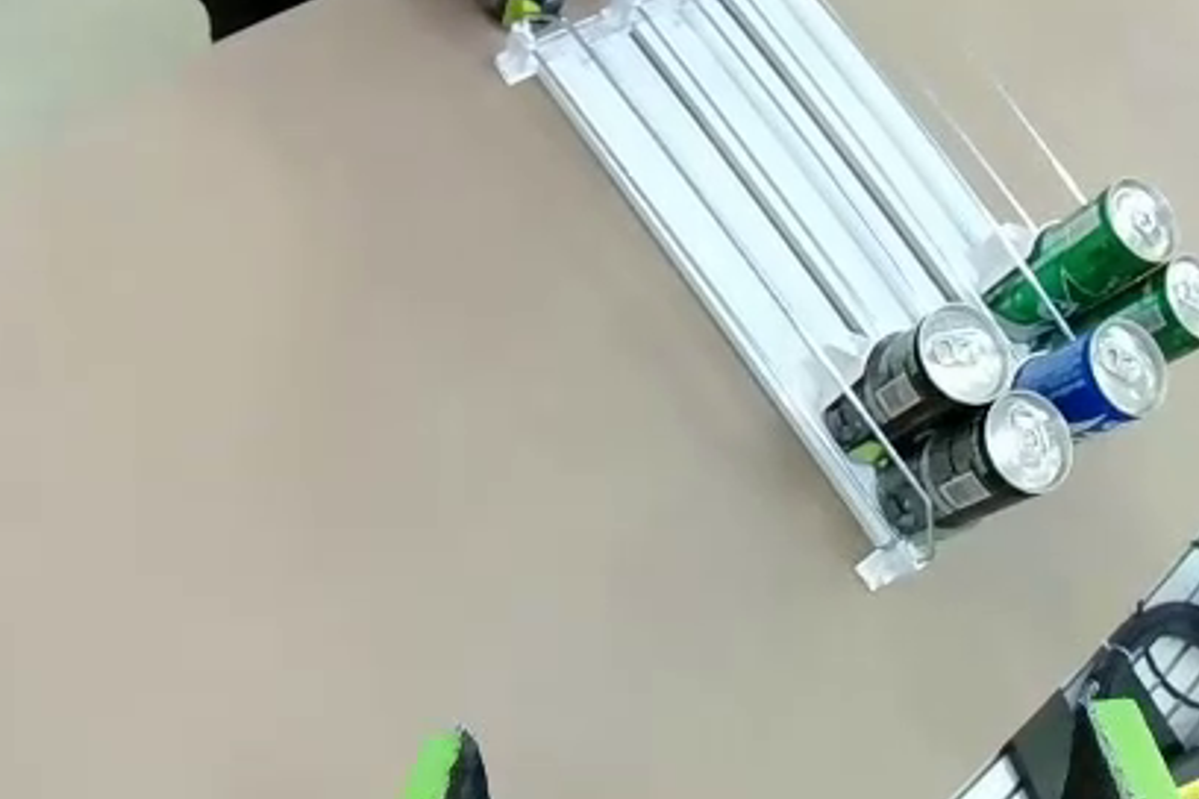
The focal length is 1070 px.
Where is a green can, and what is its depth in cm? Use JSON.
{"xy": [1088, 257], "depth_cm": 56.0}
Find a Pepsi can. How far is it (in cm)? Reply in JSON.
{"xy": [1106, 377], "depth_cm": 50.6}
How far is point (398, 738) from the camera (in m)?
0.490
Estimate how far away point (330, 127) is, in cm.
55.7
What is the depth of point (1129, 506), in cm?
67.0
